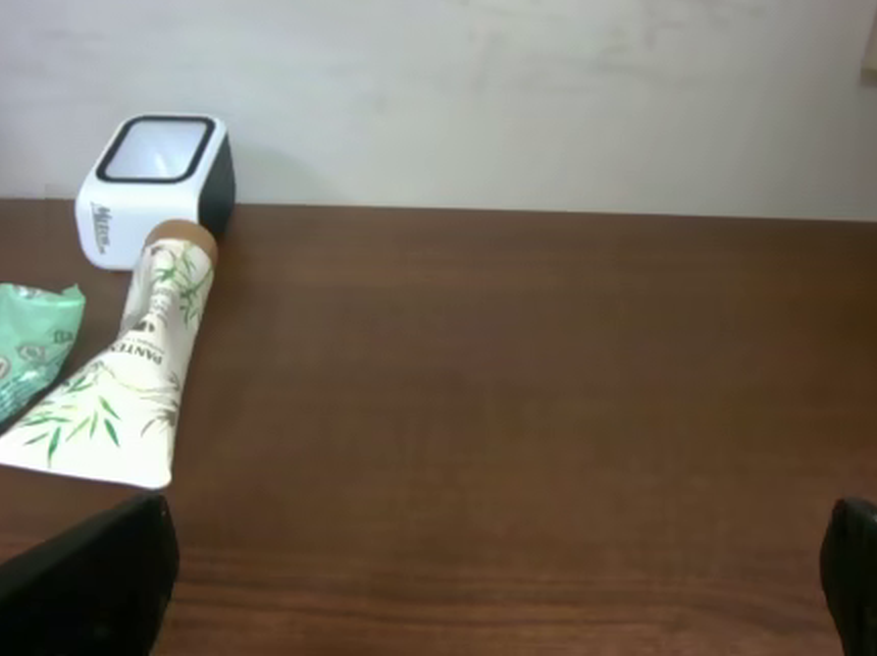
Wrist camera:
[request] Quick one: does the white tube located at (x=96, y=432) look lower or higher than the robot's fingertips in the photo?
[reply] higher
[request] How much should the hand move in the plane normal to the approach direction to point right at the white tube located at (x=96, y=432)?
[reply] left: 18.9 centimeters; down: 12.0 centimeters
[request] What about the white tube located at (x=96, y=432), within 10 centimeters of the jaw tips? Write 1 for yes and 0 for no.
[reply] 0
